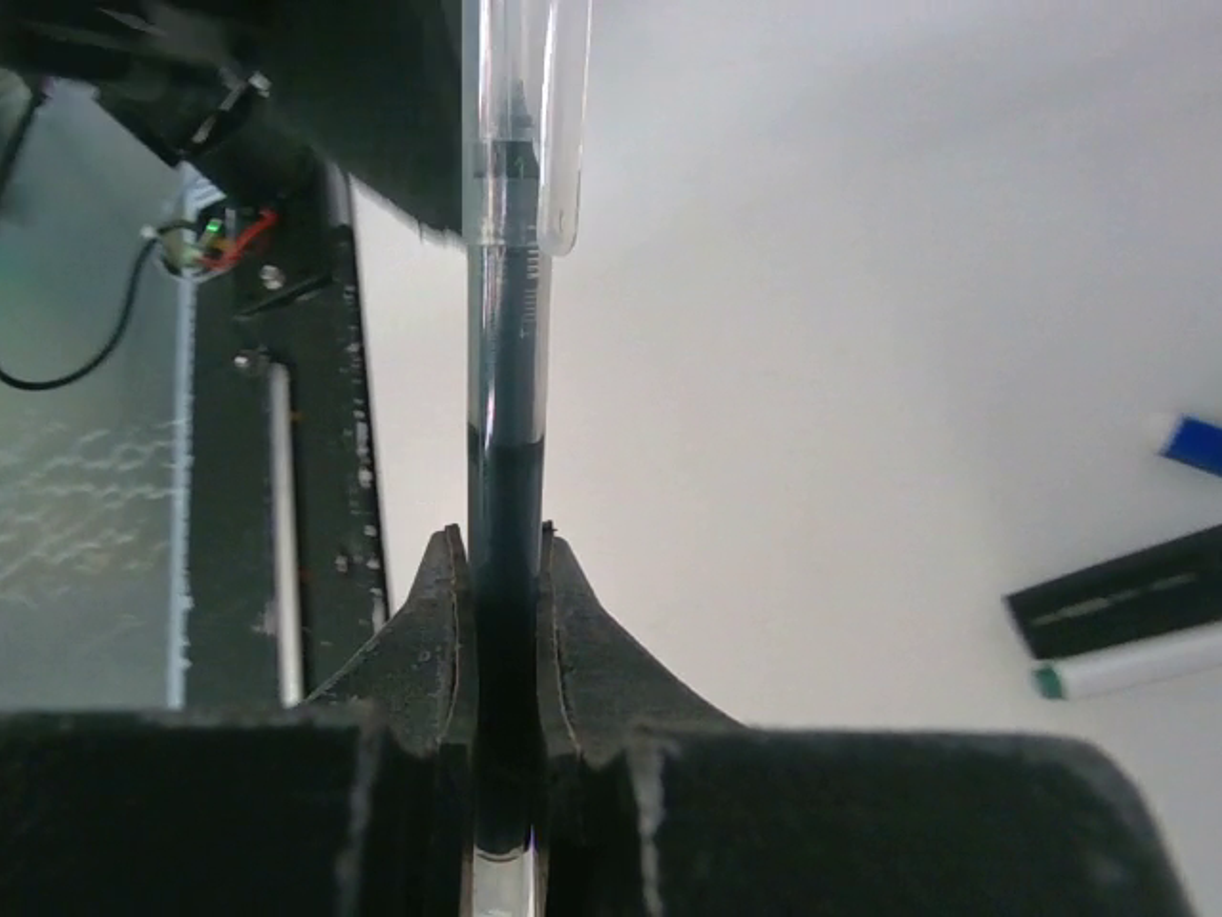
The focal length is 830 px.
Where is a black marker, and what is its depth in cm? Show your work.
Location: (1163, 583)
Edges: (1156, 545), (1181, 631)
Size in the image = √((1181 - 1156)² + (631 - 545)²) = 90 px
Real size ≈ 2.8 cm
Distance from the camera = focal length × real size / size in the image = 830 × 2.8 / 90 = 25.8 cm
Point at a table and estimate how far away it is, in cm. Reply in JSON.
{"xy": [848, 344], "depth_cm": 35.2}
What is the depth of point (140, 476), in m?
0.49
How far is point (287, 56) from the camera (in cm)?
14.9
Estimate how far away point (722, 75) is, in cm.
43.4
